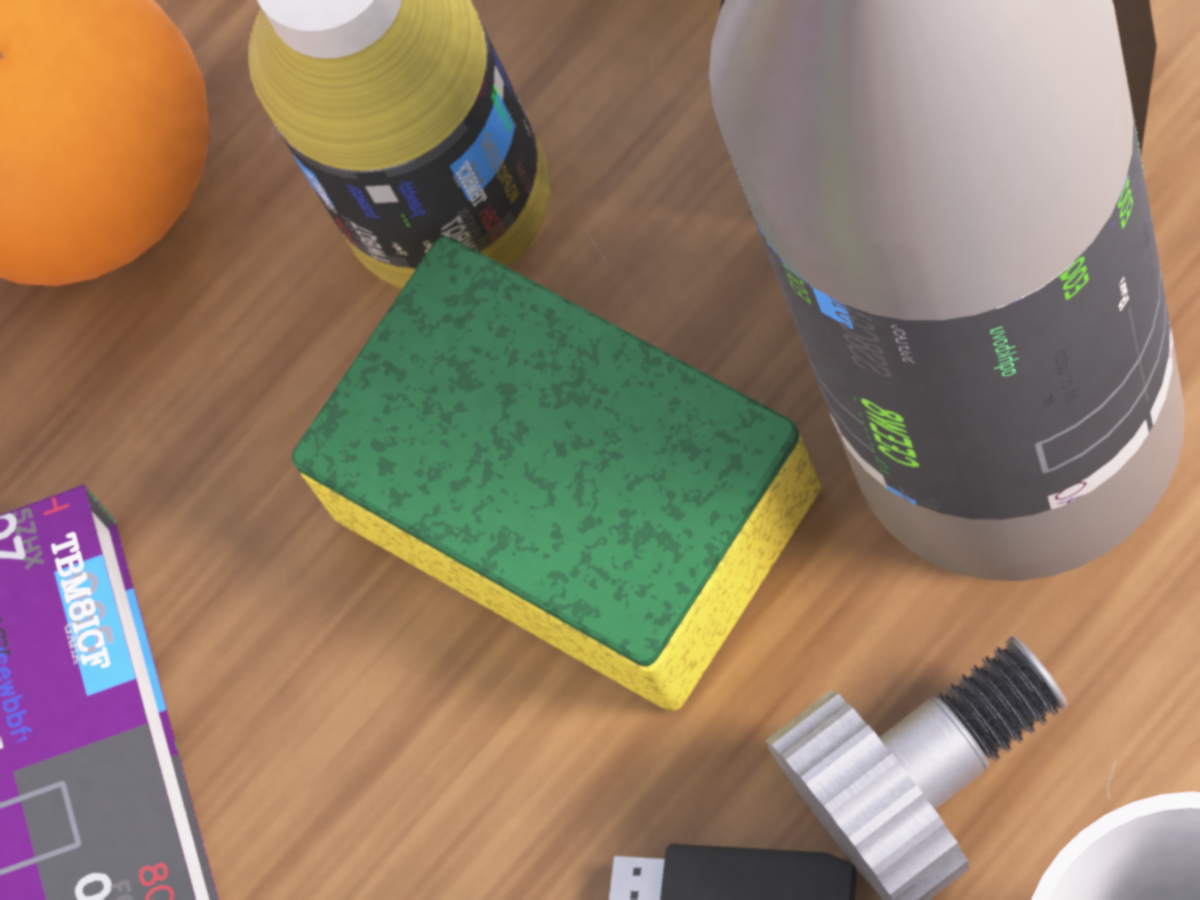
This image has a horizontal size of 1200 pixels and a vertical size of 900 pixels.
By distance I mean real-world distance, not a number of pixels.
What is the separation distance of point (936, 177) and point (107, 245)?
10.85 inches

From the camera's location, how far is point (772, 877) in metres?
0.90

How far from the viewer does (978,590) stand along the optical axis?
0.93 metres

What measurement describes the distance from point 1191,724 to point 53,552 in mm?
259

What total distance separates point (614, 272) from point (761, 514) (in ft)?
0.29

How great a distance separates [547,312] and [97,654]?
127 mm

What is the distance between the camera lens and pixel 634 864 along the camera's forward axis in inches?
35.81

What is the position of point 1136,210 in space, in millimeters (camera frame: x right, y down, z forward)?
(104, -47, 808)

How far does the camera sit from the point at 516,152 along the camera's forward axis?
94.9 centimetres

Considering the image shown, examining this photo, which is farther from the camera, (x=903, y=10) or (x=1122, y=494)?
(x=1122, y=494)

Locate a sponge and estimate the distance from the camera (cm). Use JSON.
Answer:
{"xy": [559, 471], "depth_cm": 91.3}

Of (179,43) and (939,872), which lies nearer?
(939,872)

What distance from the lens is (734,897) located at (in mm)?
899

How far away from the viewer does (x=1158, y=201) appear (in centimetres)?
95.0

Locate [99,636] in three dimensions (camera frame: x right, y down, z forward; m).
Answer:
(-0.113, 0.042, 0.936)

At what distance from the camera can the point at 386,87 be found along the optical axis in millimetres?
895

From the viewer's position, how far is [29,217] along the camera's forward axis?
0.94 m

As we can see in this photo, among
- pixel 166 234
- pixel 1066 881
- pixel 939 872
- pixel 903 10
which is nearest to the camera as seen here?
pixel 903 10
